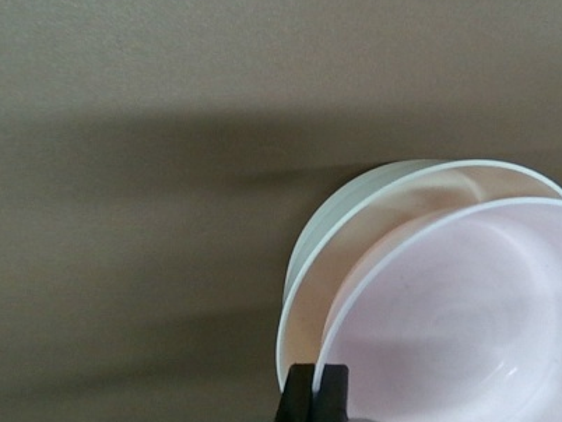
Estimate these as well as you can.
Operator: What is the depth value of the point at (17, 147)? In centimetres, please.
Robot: 19.1 cm.
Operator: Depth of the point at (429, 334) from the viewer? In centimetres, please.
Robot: 19.0 cm.
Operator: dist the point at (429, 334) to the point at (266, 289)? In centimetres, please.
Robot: 6.6 cm.
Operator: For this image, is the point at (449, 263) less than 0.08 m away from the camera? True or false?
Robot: False.
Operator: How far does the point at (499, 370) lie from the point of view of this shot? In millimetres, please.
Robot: 191 mm.
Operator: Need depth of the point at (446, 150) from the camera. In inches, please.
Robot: 8.3 in.
